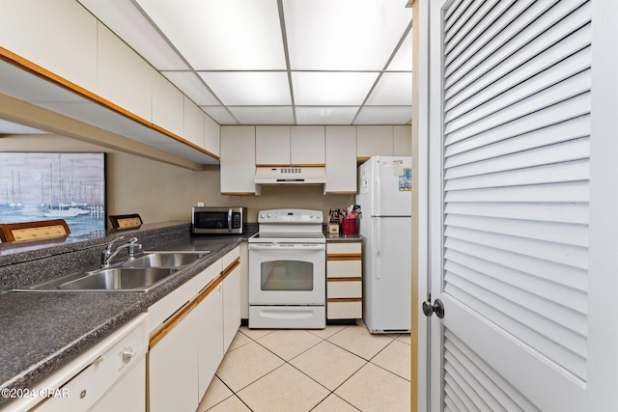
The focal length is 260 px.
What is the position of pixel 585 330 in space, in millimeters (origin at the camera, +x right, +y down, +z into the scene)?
(476, 214, 453)

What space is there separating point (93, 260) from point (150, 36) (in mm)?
1348

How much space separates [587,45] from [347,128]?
274 centimetres

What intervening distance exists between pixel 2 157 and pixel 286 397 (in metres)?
4.28

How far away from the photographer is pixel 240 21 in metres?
1.40

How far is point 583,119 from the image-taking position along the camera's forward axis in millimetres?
461

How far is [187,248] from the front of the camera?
7.05 feet

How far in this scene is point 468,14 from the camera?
749 mm

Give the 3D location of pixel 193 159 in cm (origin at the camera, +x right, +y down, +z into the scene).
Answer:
(-137, -55, 312)

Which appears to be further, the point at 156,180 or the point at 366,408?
the point at 156,180

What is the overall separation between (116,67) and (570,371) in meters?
2.11

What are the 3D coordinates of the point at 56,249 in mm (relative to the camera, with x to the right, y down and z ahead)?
(-1275, 219, 1329)

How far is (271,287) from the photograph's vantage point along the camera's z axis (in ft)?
8.90

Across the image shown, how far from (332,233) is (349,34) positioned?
2.00 m

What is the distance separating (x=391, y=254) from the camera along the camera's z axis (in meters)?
2.56

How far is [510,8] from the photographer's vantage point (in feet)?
2.02

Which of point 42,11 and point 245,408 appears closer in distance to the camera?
point 42,11

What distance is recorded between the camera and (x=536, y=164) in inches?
21.8

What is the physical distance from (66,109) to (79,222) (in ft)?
8.13

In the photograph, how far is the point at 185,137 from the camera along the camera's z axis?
225 centimetres

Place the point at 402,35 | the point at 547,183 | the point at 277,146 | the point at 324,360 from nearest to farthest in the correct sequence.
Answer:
the point at 547,183 < the point at 402,35 < the point at 324,360 < the point at 277,146

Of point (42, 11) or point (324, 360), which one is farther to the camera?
point (324, 360)

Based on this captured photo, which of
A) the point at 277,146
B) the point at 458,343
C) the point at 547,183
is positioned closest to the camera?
the point at 547,183
